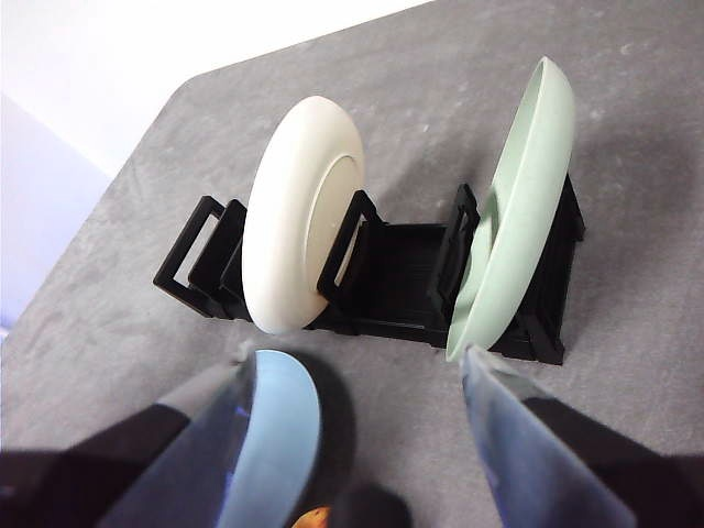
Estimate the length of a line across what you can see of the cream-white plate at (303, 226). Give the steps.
Physical size ≈ 18.2 cm
Edge pixels: (264, 330), (331, 102)
Size in the image = √((331 - 264)² + (330 - 102)²) = 238 px
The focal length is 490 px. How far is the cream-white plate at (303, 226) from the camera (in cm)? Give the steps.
Distance = focal length × physical size / size in the image = 490 × 18.2 / 238 = 37.5 cm
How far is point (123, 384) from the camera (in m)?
0.584
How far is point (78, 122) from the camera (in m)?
1.357
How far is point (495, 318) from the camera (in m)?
0.260
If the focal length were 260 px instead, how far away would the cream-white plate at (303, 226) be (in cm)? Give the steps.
Distance = focal length × physical size / size in the image = 260 × 18.2 / 238 = 19.9 cm
